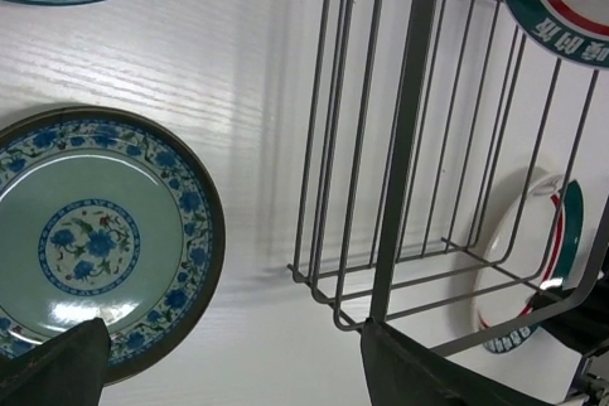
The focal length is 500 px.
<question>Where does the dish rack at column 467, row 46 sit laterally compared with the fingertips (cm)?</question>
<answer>17.2 cm to the right</answer>
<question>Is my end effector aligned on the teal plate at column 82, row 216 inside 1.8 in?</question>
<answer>no</answer>
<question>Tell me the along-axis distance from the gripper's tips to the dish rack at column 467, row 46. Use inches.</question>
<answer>~11.3 in</answer>
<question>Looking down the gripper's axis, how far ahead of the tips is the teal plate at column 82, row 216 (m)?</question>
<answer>~0.103 m</answer>
